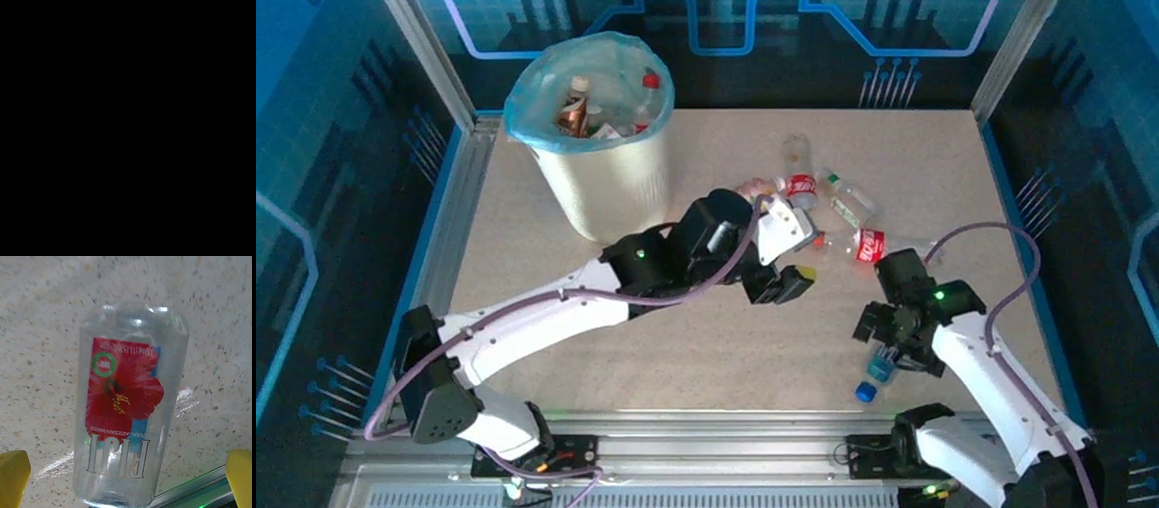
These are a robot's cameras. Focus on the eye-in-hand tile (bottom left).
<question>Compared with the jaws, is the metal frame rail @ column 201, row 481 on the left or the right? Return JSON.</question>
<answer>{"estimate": "right"}</answer>
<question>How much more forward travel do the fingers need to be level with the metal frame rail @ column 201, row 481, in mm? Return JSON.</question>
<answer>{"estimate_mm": 58}</answer>
